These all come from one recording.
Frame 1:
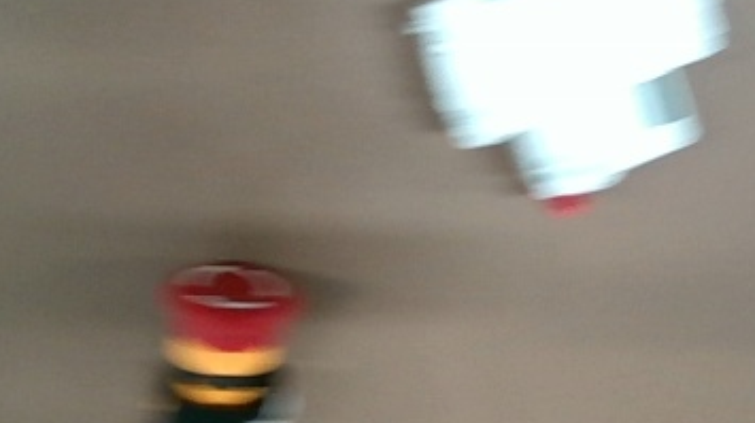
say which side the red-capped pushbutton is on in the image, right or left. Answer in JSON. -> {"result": "left"}
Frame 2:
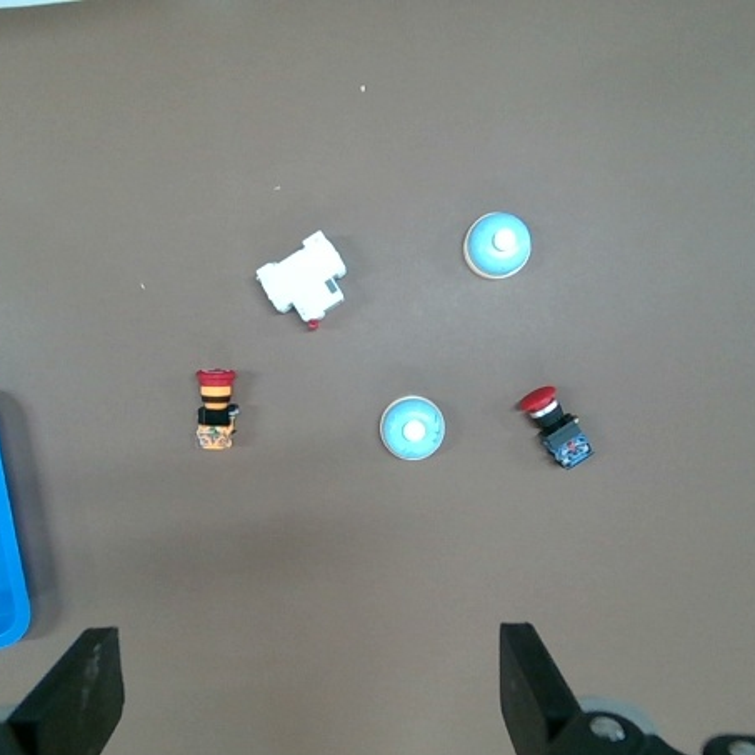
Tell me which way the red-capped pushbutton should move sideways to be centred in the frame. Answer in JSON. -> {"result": "left"}
